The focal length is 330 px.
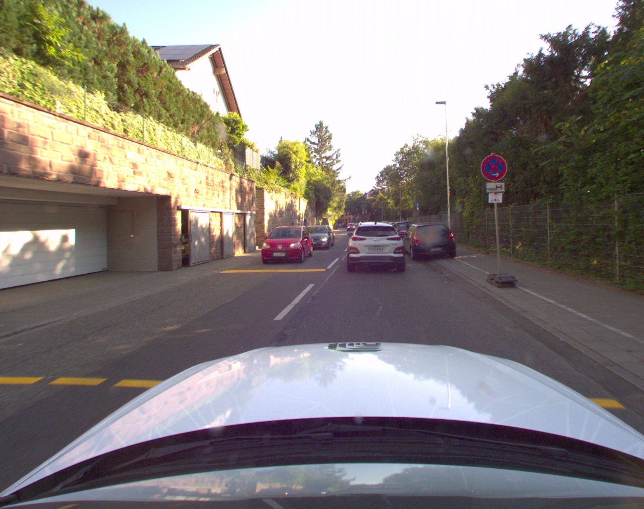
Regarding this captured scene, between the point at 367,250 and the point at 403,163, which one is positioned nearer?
the point at 367,250

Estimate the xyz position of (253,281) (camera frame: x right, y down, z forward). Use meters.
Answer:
(-1.77, 0.67, 8.97)

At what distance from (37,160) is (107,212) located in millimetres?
5103

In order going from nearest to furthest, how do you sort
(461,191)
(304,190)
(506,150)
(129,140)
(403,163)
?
1. (129,140)
2. (506,150)
3. (461,191)
4. (304,190)
5. (403,163)

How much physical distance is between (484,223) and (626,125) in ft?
26.9

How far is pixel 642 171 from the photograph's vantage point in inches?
221

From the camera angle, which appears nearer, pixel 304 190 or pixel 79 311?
pixel 79 311

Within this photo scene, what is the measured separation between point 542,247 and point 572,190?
6.51 feet

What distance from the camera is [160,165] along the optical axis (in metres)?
10.5

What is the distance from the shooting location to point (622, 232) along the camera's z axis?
6205 millimetres

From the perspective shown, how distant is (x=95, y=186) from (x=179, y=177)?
138 inches

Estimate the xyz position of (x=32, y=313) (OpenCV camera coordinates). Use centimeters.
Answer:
(-506, 98, 636)

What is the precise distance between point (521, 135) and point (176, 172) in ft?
39.4

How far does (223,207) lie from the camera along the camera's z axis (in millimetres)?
14823

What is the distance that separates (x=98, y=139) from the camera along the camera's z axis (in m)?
8.26

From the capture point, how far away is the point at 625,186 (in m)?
5.98

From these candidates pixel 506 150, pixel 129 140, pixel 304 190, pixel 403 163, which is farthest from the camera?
pixel 403 163

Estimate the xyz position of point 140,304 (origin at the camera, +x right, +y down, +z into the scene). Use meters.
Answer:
(-3.51, 0.92, 6.87)

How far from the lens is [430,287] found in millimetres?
7519

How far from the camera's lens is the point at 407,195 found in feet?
145

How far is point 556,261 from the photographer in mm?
8558

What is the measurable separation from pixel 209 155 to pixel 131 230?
18.5ft

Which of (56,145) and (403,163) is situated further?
(403,163)
